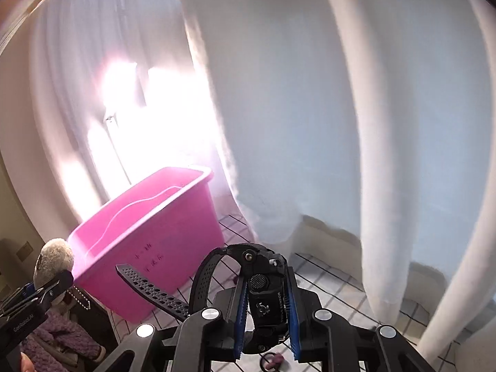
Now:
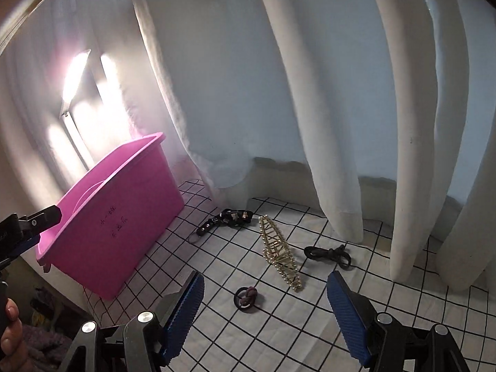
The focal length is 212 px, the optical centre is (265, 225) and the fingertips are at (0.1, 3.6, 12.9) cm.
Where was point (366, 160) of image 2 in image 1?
[422, 248]
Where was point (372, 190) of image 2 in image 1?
[417, 276]
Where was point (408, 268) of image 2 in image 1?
[433, 358]
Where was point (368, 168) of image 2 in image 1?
[421, 256]
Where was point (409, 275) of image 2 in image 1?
[429, 364]
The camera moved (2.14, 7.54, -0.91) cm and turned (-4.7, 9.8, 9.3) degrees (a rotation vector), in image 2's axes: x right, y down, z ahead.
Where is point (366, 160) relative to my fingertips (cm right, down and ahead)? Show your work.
Same point in image 1: (422, 248)
Lens distortion: too large to triangulate
Depth by eye ≈ 28.2 cm
Right of the camera ≈ 15.0 cm
Down from the camera ≈ -9.7 cm
From the fingertips = (right, down, depth) − fingertips = (15.0, -9.7, 28.2) − (0.1, 3.6, 12.9) = (14.9, -13.3, 15.3) cm
Between the fingers? no
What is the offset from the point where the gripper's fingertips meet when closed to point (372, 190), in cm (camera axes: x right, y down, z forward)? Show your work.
Same point in image 1: (417, 276)
Lens distortion: too large to triangulate
Depth by eye ≈ 30.8 cm
Right of the camera ≈ 17.2 cm
Down from the camera ≈ -5.6 cm
From the fingertips = (right, down, depth) − fingertips = (17.2, -5.6, 30.8) − (0.1, 3.6, 12.9) = (17.1, -9.2, 17.9) cm
Between the fingers? no
